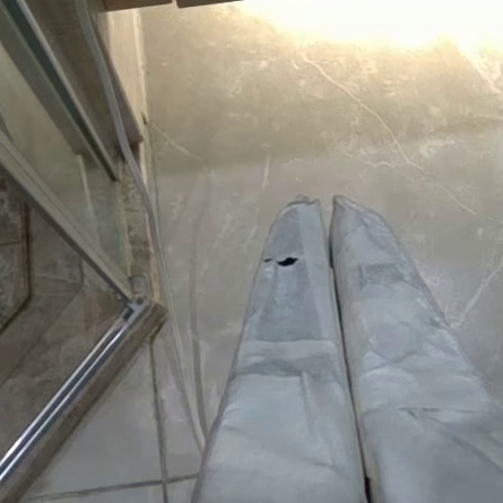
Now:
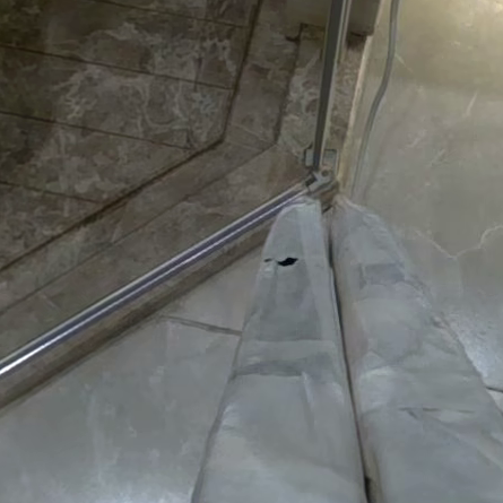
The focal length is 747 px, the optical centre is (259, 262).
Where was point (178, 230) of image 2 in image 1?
[13, 408]
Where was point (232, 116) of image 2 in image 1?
[33, 268]
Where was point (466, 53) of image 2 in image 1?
[245, 121]
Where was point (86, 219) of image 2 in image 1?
out of view
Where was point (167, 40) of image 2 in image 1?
out of view
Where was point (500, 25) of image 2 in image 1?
[269, 82]
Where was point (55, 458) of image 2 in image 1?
out of view
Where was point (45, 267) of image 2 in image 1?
out of view
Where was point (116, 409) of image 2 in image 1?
out of view
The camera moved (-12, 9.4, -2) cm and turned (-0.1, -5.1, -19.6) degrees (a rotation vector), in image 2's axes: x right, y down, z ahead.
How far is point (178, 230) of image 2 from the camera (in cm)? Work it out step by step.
Match in image 1: (13, 408)
Lens distortion: small
With the camera's turn undone = (13, 408) rotated by (0.1, 5.1, 19.6) degrees = (50, 325)
Disparity in x = 50 - 178 = -128 px
Pixels from centre = 50 - 259 = -209 px
Depth = (focal length * move right - pixels from centre * move ahead) / disparity = (747 * (-12) - (-209) * (-2)) / (-128) = (-8964 - 418) / (-128) = -9382 / (-128) = 73.3 cm
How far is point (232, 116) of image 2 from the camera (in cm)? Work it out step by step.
Match in image 1: (33, 268)
Lens distortion: small
With the camera's turn undone = (33, 268) rotated by (0.1, 5.1, 19.6) degrees = (114, 203)
Disparity in x = 114 - 232 = -118 px
Pixels from centre = 114 - 259 = -145 px
Depth = (focal length * move right - pixels from centre * move ahead) / disparity = (747 * (-12) - (-145) * (-2)) / (-118) = (-8964 - 290) / (-118) = -9254 / (-118) = 78.4 cm
